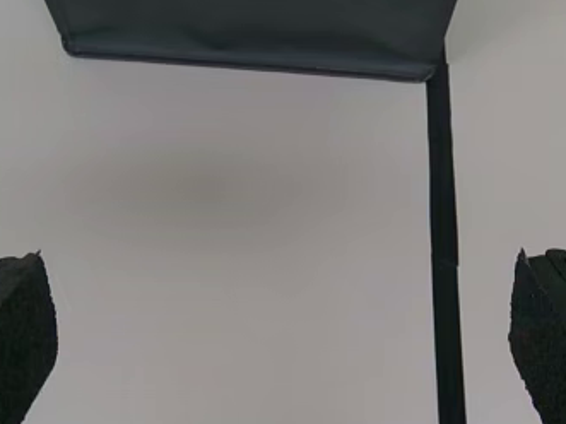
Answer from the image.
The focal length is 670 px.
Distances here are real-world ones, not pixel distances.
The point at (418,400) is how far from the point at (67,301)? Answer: 0.240 m
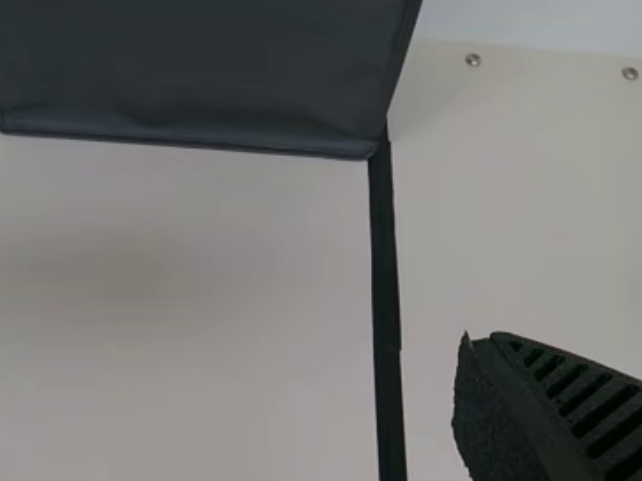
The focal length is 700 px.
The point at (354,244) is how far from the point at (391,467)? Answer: 0.163 m
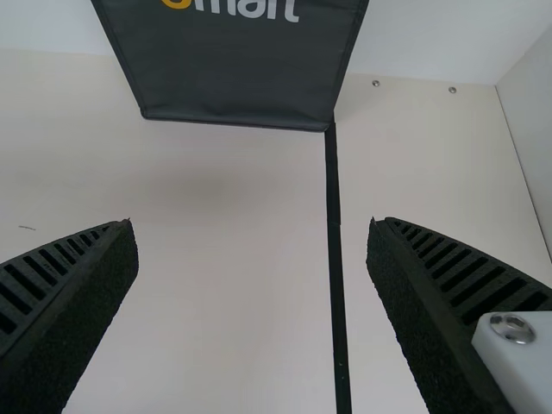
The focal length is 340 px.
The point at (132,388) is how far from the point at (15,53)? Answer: 0.574 m
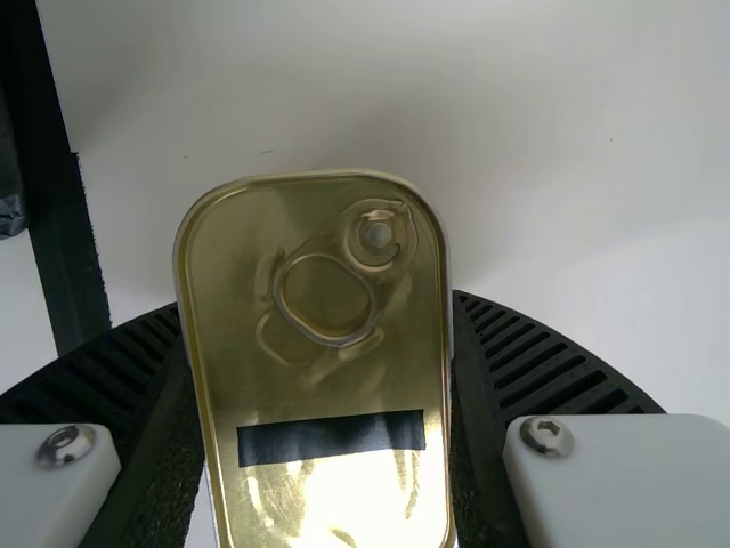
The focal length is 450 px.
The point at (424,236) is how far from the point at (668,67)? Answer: 0.121 m
